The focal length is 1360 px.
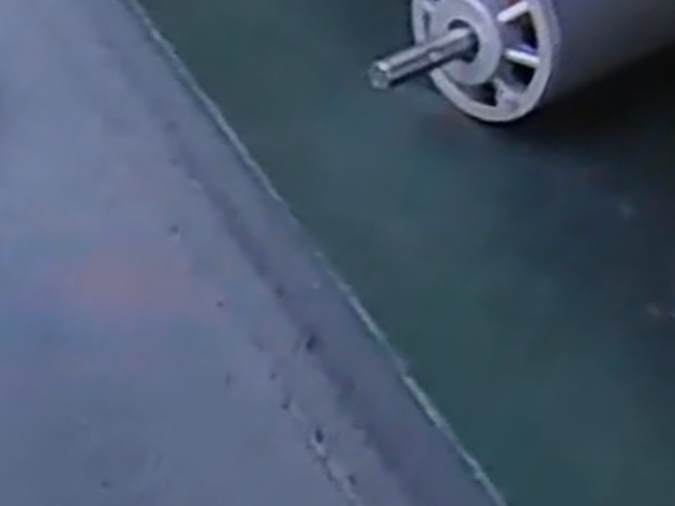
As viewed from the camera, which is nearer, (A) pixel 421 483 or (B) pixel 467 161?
(A) pixel 421 483

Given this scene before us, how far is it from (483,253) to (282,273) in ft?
0.258

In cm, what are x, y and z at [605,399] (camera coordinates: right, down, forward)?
(9.0, 5.0, 47.0)

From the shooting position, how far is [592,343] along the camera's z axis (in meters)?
0.489

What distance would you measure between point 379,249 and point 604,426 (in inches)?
4.00

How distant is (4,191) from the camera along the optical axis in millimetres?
504

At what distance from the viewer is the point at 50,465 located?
42.0 cm

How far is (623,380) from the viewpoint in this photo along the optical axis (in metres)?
0.478

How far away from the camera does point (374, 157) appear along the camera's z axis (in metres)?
0.544

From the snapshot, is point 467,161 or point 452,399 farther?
point 467,161

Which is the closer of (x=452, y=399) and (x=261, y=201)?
(x=452, y=399)

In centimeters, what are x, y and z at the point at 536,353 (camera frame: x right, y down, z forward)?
(6.9, 3.5, 48.1)

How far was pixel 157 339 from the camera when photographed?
46.2cm

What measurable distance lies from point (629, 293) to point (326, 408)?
13.3cm

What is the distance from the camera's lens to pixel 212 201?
0.505 m

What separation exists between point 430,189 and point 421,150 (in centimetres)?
2.7

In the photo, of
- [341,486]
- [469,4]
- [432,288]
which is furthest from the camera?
[469,4]

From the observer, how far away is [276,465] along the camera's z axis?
42.7 centimetres

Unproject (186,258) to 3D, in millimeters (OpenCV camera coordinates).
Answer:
(-54, 2, 489)

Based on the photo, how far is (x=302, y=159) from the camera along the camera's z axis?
54.3 cm

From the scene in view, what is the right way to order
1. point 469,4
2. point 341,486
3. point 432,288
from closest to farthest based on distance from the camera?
point 341,486 → point 432,288 → point 469,4

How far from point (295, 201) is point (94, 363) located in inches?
4.22

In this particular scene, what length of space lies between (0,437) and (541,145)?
256mm
